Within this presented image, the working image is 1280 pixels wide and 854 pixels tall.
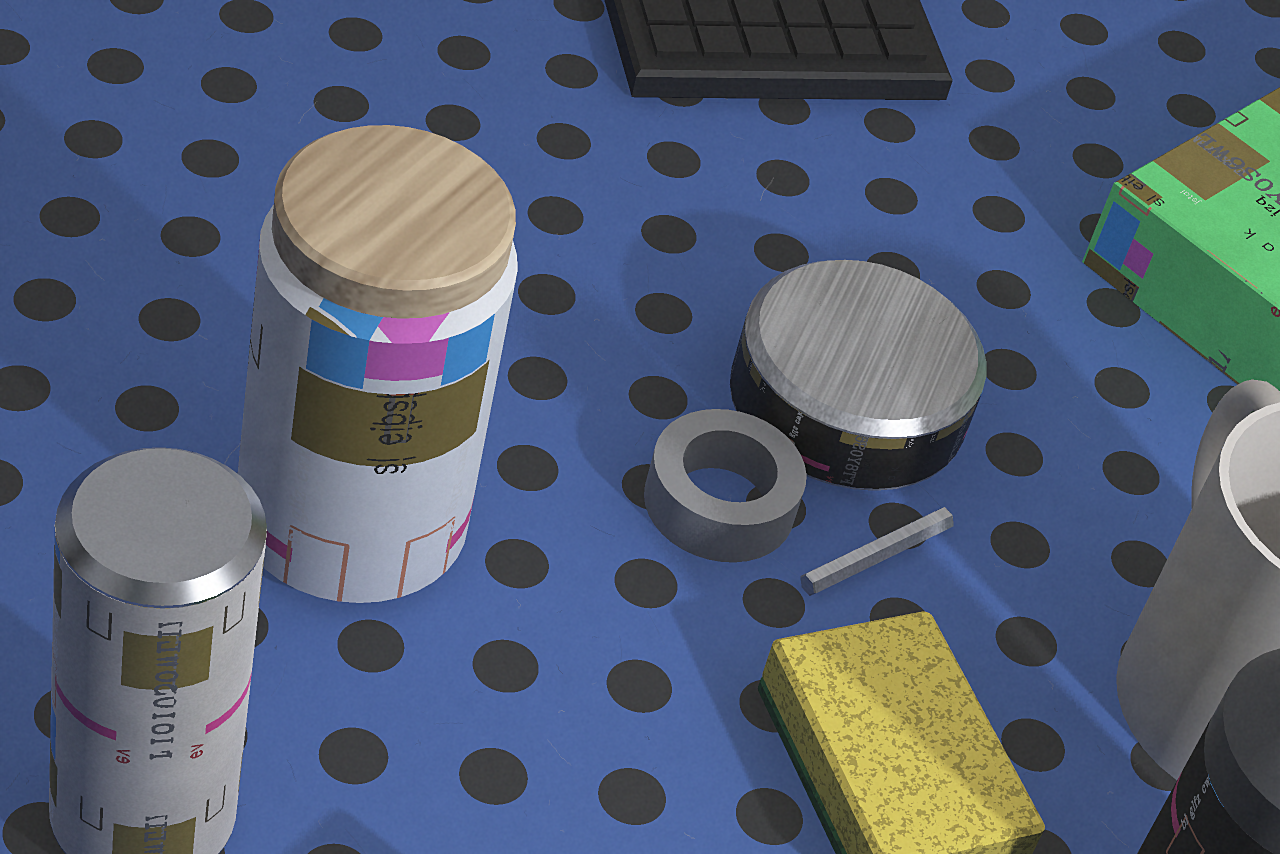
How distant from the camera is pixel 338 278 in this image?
732mm

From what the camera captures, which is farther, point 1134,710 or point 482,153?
point 482,153

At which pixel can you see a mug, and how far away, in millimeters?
(1211, 583), 796 millimeters

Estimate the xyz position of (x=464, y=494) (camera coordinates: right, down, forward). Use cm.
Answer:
(-5.4, 2.1, 81.7)

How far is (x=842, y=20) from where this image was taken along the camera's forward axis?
1056 mm

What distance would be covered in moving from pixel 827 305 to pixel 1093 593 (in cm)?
13.4

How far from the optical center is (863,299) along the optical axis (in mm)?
918

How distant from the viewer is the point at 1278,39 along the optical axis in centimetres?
112.9

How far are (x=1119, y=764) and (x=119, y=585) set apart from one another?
1.132 ft

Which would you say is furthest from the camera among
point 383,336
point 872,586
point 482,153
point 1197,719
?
point 482,153

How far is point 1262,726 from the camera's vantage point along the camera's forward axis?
0.702 meters

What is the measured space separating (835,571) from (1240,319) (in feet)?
0.652

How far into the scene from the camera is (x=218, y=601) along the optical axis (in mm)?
662

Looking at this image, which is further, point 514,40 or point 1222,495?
point 514,40

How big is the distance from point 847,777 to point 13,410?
29.8 centimetres

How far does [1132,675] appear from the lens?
84.9 cm

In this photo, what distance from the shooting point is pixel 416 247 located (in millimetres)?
741

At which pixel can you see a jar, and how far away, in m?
(375, 358), 0.746 m

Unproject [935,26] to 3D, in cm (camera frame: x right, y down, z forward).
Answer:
(12.2, -16.6, 109.3)
